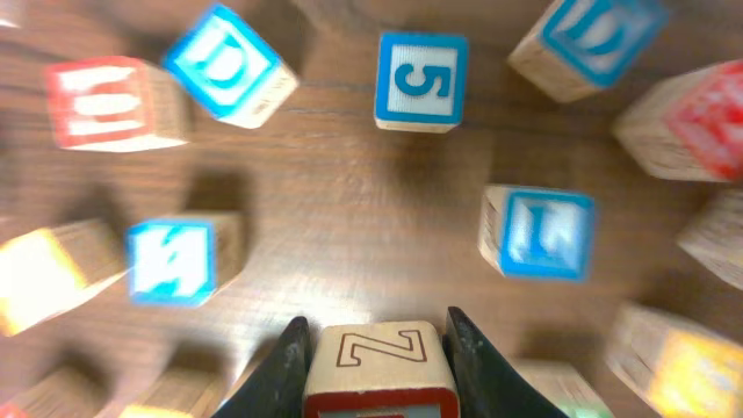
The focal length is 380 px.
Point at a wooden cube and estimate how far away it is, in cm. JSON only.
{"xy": [380, 373], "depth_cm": 7.0}
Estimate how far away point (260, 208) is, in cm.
16.9
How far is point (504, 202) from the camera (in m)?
0.13
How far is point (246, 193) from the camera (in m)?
0.17
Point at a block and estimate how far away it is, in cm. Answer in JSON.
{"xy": [422, 73], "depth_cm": 13.0}
